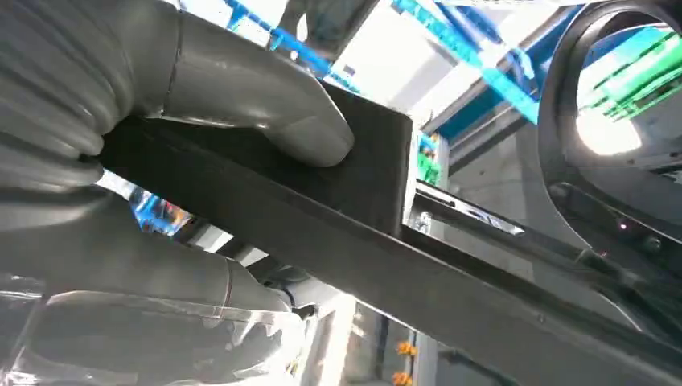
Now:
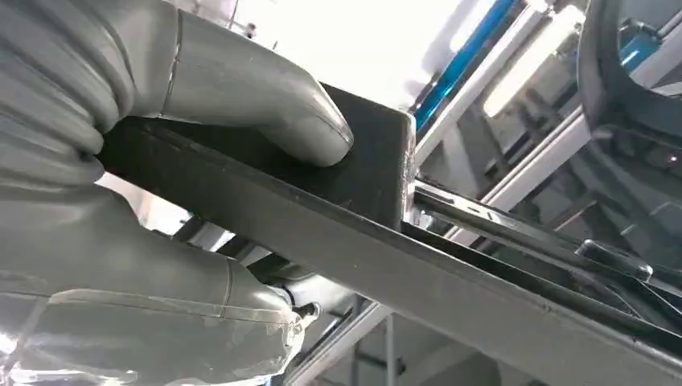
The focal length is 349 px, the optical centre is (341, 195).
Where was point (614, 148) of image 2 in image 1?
[568, 205]
